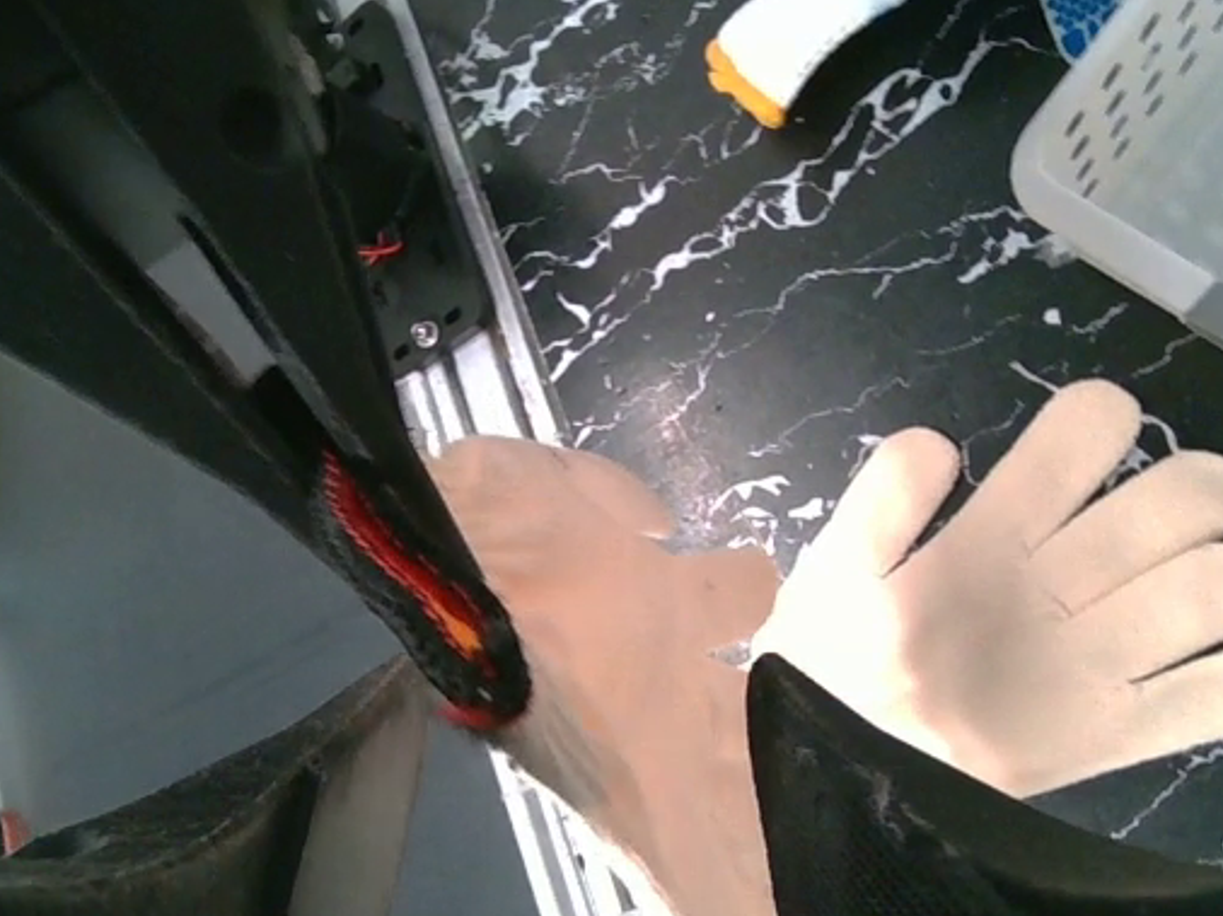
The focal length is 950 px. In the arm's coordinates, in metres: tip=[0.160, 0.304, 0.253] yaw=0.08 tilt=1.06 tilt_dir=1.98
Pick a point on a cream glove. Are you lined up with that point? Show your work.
Cream glove: at (820, 3)
Where the gripper would land if it went straight down: (910, 660)
Gap right in the picture ≈ -0.015 m
Gap up in the picture ≈ 0.240 m
Picture right, in the arm's axes = (cos(yaw), sin(yaw)) = (cos(0.08), sin(0.08)) = (0.997, 0.080)
Picture up, in the arm's axes = (-sin(yaw), cos(yaw)) = (-0.080, 0.997)
Move = gap right × picture right + gap up × picture up = -0.015 × (0.997, 0.080) + 0.240 × (-0.080, 0.997) = (-0.034, 0.238) m
Goal = tip + move = (0.160, 0.304) + (-0.034, 0.238) = (0.126, 0.542) m
Length of the move = √((-0.034)² + 0.238²) = 0.240 m
Lined up (within 0.02 m)? 0.240 ≥ 0.02, so no
